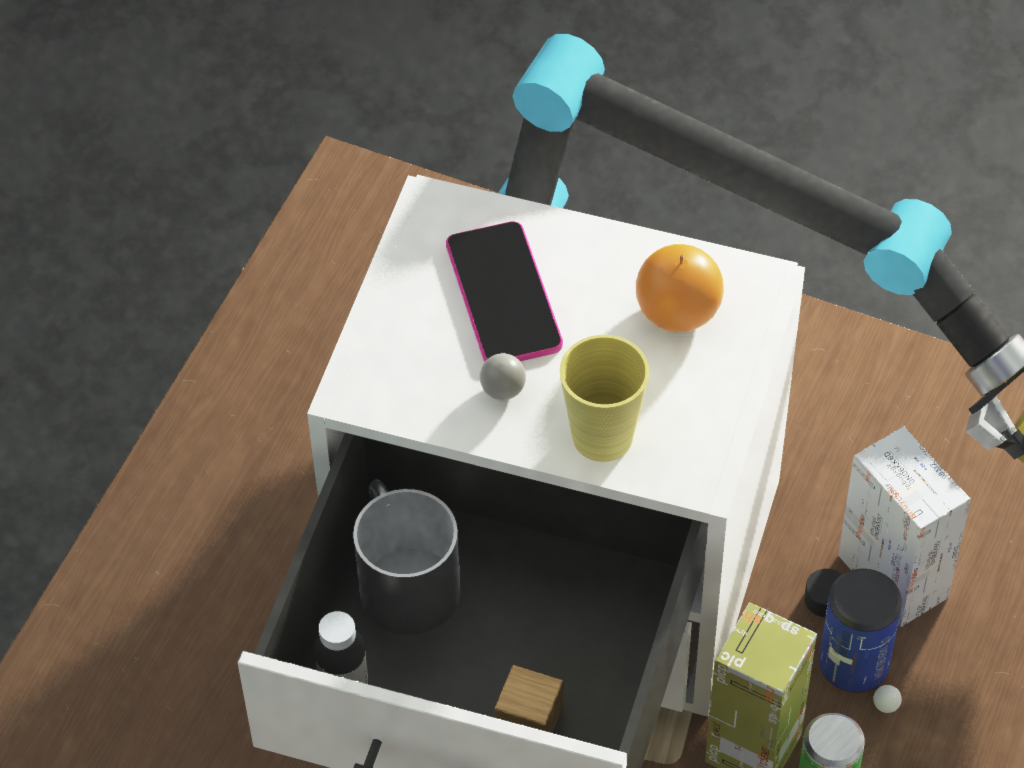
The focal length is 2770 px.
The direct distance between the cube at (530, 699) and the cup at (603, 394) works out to 0.26 meters.
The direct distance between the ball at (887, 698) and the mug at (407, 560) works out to 0.47 meters.
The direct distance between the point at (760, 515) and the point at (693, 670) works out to 0.16 meters.
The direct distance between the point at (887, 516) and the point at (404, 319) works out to 0.49 meters.
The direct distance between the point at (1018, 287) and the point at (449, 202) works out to 1.73 meters.
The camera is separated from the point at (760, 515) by 2.62 meters.
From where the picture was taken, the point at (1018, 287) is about 4.03 meters away.
